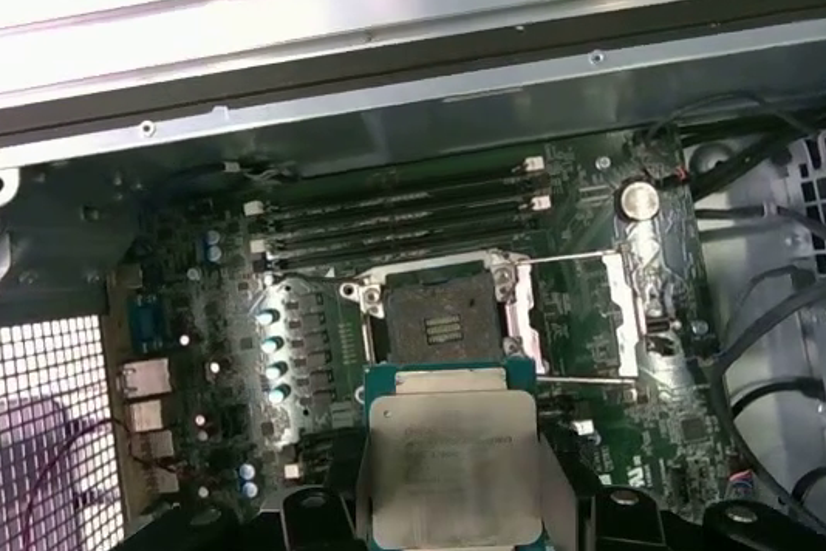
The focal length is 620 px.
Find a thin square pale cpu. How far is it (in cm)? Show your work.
Location: (453, 455)
Edges: (451, 394), (457, 547)
Span in pixels = sqrt((457 - 451)^2 + (547 - 394)^2) = 153 px
Real span ≈ 3.7 cm
Depth = focal length * real span / span in pixels = 620 * 3.7 / 153 = 15.0 cm
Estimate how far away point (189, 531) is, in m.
0.102
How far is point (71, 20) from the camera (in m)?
0.368
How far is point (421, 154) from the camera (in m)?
0.324
